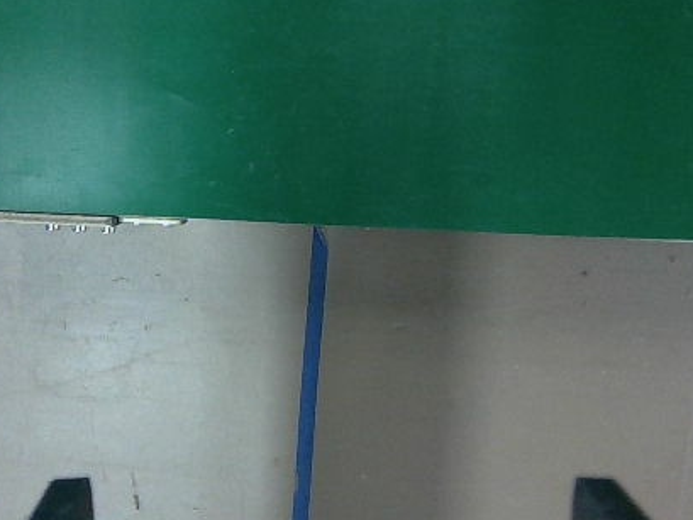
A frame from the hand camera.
### Pixel (310,14) — depth? (Unit: metres) Roughly is fine. Reply in plain English.
0.38 meters from the camera.

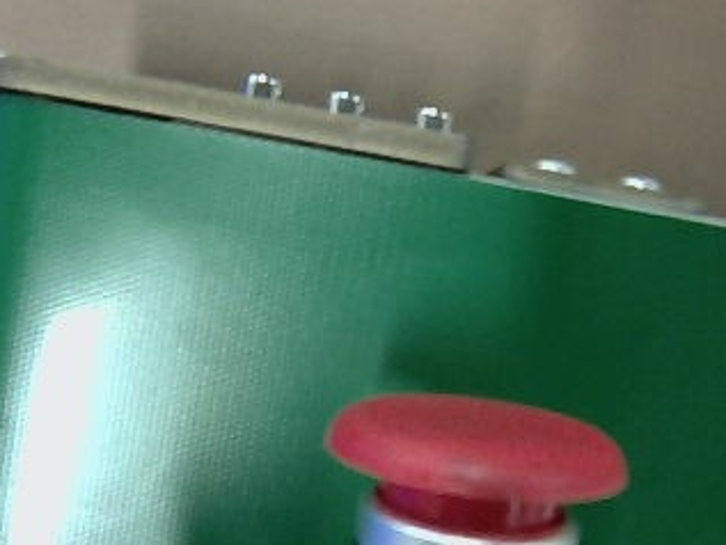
### Pixel (346,488) — depth? (Unit: metres) Roughly is fine. Reply in plain English.
0.17 meters from the camera.

